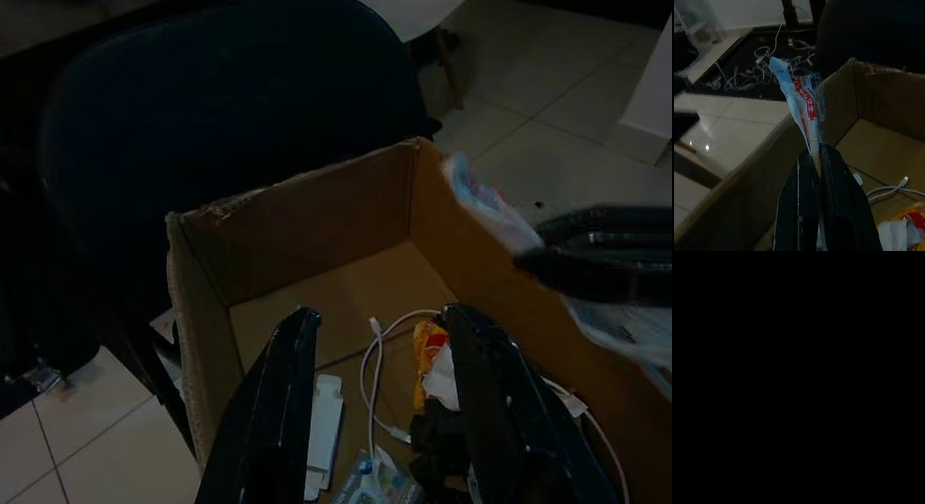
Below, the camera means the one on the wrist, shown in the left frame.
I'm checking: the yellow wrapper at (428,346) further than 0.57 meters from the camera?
No
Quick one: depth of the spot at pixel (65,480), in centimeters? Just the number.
84.2
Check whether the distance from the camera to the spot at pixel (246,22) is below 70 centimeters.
Yes
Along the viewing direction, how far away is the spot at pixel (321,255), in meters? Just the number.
0.559
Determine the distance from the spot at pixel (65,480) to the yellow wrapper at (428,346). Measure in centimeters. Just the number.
82.9
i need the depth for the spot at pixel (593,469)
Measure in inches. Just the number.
2.4
